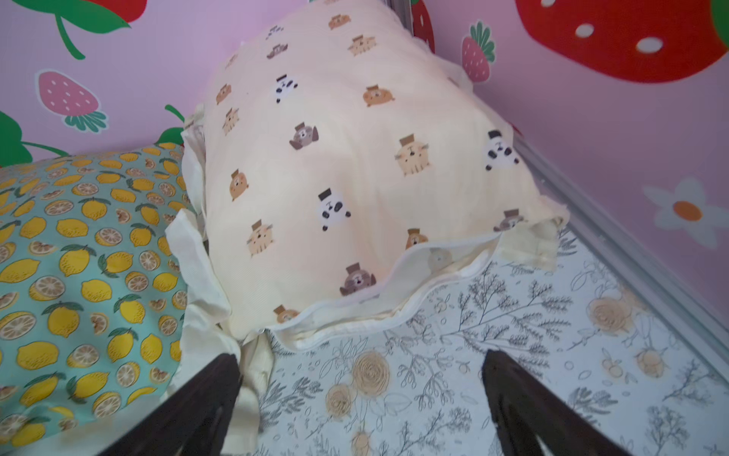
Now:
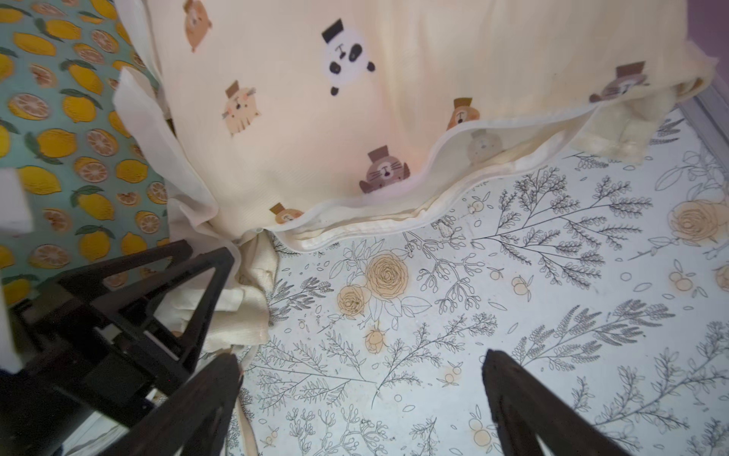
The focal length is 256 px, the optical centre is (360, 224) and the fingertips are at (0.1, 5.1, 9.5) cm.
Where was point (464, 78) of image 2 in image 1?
[411, 217]
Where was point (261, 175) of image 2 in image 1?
[269, 284]
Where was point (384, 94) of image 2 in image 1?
[357, 229]
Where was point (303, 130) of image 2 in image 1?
[303, 253]
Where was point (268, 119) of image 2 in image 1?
[279, 245]
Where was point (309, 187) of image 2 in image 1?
[305, 292]
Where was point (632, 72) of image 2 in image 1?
[513, 214]
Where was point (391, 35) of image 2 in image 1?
[360, 195]
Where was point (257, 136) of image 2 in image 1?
[270, 255]
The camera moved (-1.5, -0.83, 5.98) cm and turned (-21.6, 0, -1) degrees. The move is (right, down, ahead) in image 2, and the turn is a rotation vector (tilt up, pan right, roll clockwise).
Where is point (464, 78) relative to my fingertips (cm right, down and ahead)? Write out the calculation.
Match in image 1: (411, 217)
Lens distortion: small
Corrected for the turn = (411, 217) rotated by (21.6, 0, 1) degrees = (416, 115)
Shift in x = 416 - 464 = -48 px
Pixels from centre = 416 - 360 = 56 px
Depth = (focal length * move right - pixels from centre * move ahead) / shift = (256 * (-1.5) - 56 * 5.98) / (-48) = (-384 - 334.88) / (-48) = -718.88 / (-48) = 15.0 cm
Right of the camera: about 6.1 cm
Down from the camera: about -8.0 cm
Offset = (right, down, depth) - fingertips = (6.1, -8.0, 15.0) - (0.1, 5.1, 9.5) = (6.0, -13.1, 5.5) cm
Between the fingers? no
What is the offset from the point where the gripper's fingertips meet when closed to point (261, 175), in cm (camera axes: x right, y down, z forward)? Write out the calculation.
Match in image 1: (269, 284)
Lens distortion: small, but non-square pixels can throw off triangulation
Depth by eye: about 17.5 cm
Right of the camera: about -6.8 cm
Down from the camera: about -3.1 cm
Offset = (right, down, depth) - fingertips = (-6.8, -3.1, 17.5) - (0.1, 5.1, 9.5) = (-6.9, -8.2, 8.0) cm
Between the fingers? no
